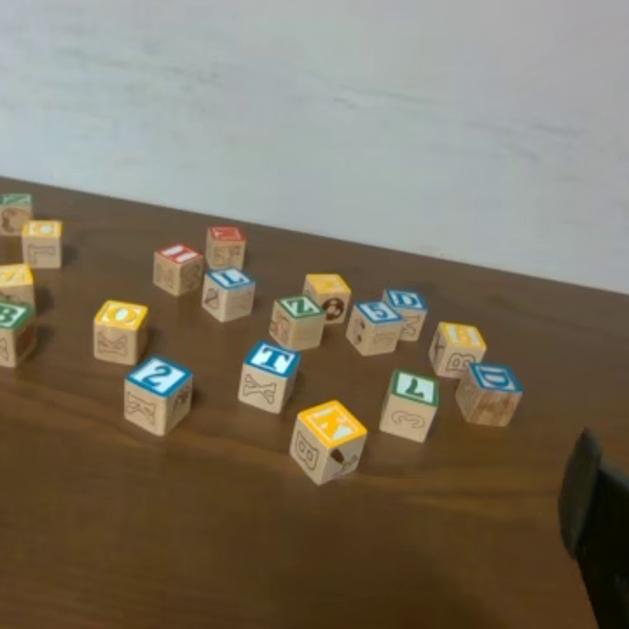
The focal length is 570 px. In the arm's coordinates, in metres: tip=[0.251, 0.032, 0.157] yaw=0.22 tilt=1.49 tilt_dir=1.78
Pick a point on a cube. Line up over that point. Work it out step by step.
Cube: pixel (268, 376)
Spot straight below the gripper: below the picture
Gap right in the picture ~ 0.012 m
Gap up in the picture ~ 0.221 m
Picture right, in the arm's axes = (cos(yaw), sin(yaw)) = (cos(0.22), sin(0.22)) = (0.976, 0.218)
Picture up, in the arm's axes = (-sin(yaw), cos(yaw)) = (-0.218, 0.976)
Move = gap right * picture right + gap up * picture up = 0.012 * (0.976, 0.218) + 0.221 * (-0.218, 0.976) = (-0.036, 0.218) m
Target = tip + move = (0.251, 0.032) + (-0.036, 0.218) = (0.215, 0.250) m
Length of the move = sqrt((-0.036)**2 + 0.218**2) = 0.221 m
Already lined up (within 0.02 m)? 0.221 >= 0.02, so no
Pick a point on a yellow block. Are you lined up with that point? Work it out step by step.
Yellow block: pixel (331, 420)
Spot straight below the gripper: below the picture
Gap right in the picture ~ 0.047 m
Gap up in the picture ~ 0.180 m
Picture right, in the arm's axes = (cos(yaw), sin(yaw)) = (cos(0.22), sin(0.22)) = (0.976, 0.218)
Picture up, in the arm's axes = (-sin(yaw), cos(yaw)) = (-0.218, 0.976)
Move = gap right * picture right + gap up * picture up = 0.047 * (0.976, 0.218) + 0.180 * (-0.218, 0.976) = (0.007, 0.186) m
Target = tip + move = (0.251, 0.032) + (0.007, 0.186) = (0.258, 0.218) m
Length of the move = sqrt(0.007**2 + 0.186**2) = 0.186 m
Lined up (within 0.02 m)? 0.186 >= 0.02, so no
